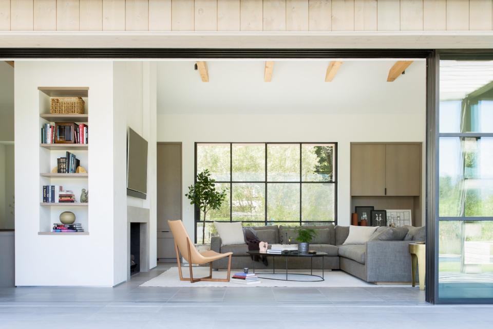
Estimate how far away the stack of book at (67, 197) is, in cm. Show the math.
Edge pixels: (58, 198), (75, 198)
Actual size ~ 21.6 cm
Size in pixels = 75 - 58 = 17 px
Focal length ~ 530 px
Distance = focal length * actual size / size in pixels = 530 * 21.6 / 17 = 673.4 cm
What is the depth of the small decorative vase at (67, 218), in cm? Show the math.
Edge pixels: (59, 217), (75, 217)
Actual size ~ 20.4 cm
Size in pixels = 75 - 59 = 16 px
Distance = focal length * actual size / size in pixels = 530 * 20.4 / 16 = 675.8 cm
